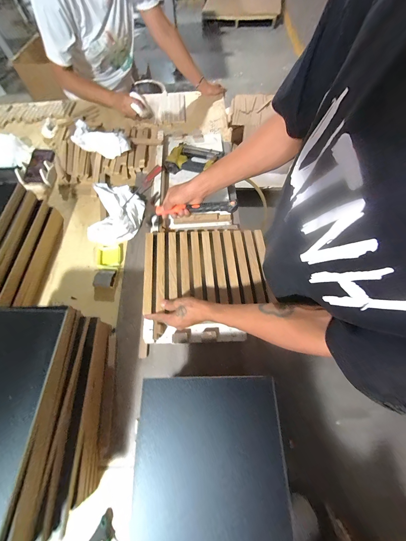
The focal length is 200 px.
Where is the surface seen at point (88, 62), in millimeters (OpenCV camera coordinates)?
(-472, -854, 833)

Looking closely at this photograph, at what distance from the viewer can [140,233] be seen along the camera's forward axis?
66.4cm

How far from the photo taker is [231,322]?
393 mm

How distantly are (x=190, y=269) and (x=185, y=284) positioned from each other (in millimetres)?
47

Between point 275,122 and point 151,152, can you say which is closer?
point 275,122

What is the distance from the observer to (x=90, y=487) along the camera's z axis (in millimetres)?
405

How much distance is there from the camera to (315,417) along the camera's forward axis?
44.54 inches

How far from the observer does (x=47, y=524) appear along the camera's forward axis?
0.306m

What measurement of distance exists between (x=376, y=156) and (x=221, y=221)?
486 mm

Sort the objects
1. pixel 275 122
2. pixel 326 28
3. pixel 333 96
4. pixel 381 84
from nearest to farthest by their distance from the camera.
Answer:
1. pixel 381 84
2. pixel 333 96
3. pixel 326 28
4. pixel 275 122

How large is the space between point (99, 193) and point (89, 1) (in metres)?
0.659

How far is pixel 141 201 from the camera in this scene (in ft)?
2.220

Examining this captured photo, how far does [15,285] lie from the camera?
0.533 metres

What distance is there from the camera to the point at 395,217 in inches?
6.13

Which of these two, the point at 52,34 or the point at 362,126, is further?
the point at 52,34

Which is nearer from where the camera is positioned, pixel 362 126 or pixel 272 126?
pixel 362 126

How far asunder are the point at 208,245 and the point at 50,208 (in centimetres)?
51.7

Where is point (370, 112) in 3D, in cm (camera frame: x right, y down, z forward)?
(13.8, -13.1, 16.7)

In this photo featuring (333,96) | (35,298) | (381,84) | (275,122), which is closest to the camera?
(381,84)

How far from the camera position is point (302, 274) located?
10.60 inches

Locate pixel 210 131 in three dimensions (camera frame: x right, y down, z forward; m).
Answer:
(0.030, -0.588, 0.858)

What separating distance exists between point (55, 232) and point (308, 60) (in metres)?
0.749

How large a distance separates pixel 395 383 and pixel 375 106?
271mm
